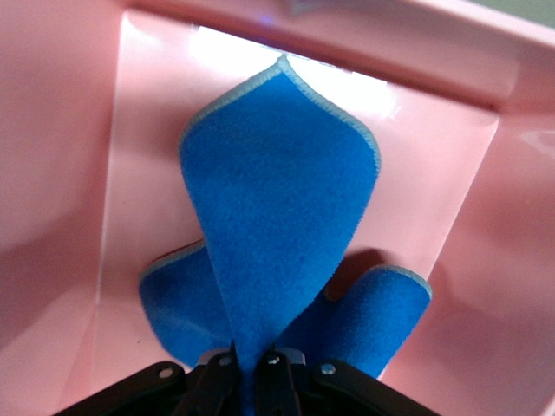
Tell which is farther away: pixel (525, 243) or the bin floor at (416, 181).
the bin floor at (416, 181)
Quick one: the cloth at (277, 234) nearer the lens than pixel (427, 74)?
yes
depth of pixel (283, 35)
around 16.4 cm
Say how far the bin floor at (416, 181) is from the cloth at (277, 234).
around 11.6 cm
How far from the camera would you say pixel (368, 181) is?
around 15.4 cm
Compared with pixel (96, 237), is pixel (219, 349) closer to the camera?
yes
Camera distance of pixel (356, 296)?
around 19.1 cm
